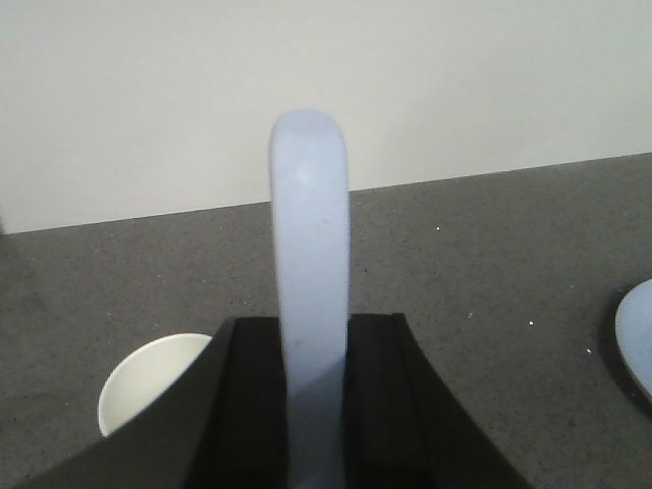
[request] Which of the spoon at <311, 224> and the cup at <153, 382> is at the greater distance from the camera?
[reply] The cup.
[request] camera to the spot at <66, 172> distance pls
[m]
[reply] 0.66 m.
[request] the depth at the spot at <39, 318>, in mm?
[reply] 563 mm.
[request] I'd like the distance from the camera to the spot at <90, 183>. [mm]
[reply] 678 mm.
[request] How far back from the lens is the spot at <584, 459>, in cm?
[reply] 39 cm.
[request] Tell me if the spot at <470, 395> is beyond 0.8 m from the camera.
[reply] No.
